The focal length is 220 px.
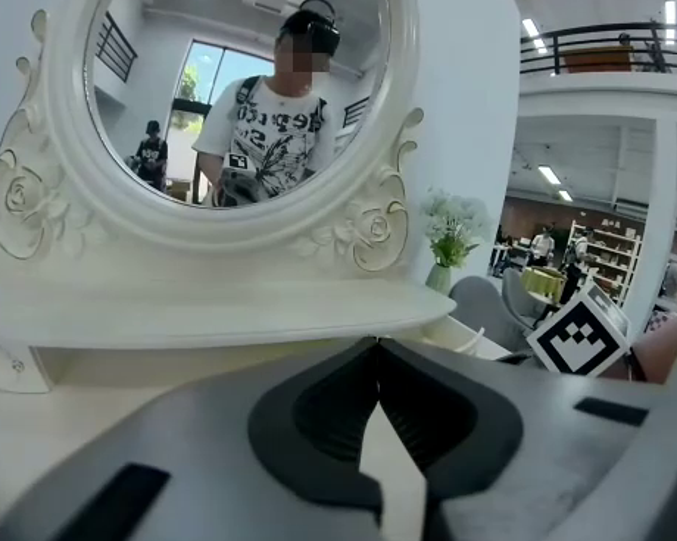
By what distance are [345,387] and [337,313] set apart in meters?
0.211

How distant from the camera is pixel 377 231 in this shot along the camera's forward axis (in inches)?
13.81

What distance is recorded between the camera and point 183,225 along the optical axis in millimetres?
241

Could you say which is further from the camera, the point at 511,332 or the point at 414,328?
the point at 511,332

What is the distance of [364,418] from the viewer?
0.103m

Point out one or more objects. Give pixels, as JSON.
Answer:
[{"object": "oval mirror", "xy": [239, 61]}]

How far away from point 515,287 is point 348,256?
1.049 meters

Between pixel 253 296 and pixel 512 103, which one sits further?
pixel 512 103

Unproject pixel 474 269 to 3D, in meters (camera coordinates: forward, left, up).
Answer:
(0.713, -0.487, -0.011)

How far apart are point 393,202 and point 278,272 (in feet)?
0.722

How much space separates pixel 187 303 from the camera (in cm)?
25.6

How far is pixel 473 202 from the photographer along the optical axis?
1.117 feet

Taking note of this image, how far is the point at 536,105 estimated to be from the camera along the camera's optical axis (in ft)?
4.959

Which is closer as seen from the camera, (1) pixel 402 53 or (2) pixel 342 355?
(2) pixel 342 355

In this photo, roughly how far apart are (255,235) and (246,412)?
0.820 ft

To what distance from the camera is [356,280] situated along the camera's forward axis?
38.9cm

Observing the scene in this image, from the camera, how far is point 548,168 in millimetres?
2768

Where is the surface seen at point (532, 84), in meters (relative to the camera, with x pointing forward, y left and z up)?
(1.430, -2.245, 2.167)
